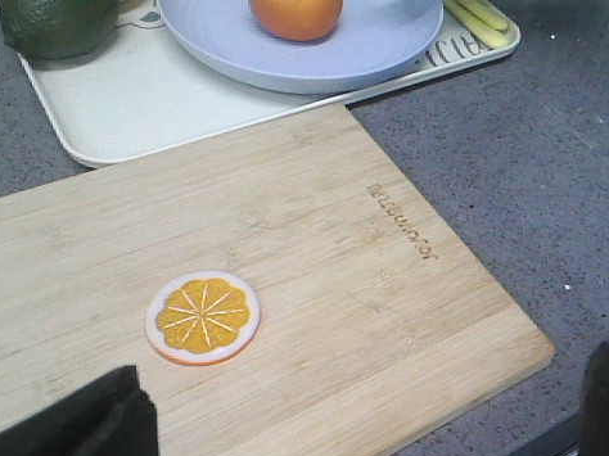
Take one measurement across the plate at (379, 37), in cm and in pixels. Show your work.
Actual span ≈ 18.5 cm
Edge pixels: (183, 46), (428, 46)
Span in pixels = 428 - 183 = 245 px
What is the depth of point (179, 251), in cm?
35.6
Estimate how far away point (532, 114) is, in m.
0.49
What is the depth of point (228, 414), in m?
0.30
